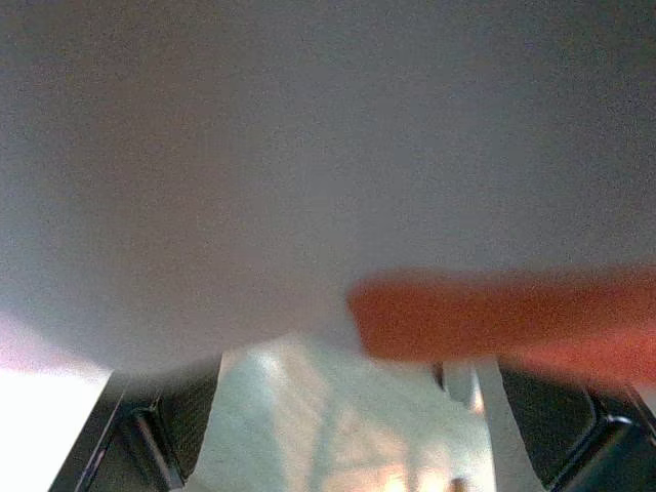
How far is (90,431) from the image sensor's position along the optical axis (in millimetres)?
65

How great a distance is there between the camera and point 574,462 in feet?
0.237

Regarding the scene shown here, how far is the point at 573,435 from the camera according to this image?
72 millimetres

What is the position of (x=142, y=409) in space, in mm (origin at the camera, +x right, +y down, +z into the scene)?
(-31, 27, 68)

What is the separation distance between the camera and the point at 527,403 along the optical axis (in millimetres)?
87

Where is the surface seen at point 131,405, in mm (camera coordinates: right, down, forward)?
(-33, 27, 68)

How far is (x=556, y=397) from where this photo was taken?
7.8 centimetres

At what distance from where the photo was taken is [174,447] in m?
0.076

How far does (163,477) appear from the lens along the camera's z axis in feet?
0.246

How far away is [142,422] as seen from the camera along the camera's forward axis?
0.069m

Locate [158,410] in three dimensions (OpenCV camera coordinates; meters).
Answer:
(-0.029, 0.028, 0.070)

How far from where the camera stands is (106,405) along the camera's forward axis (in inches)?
2.70
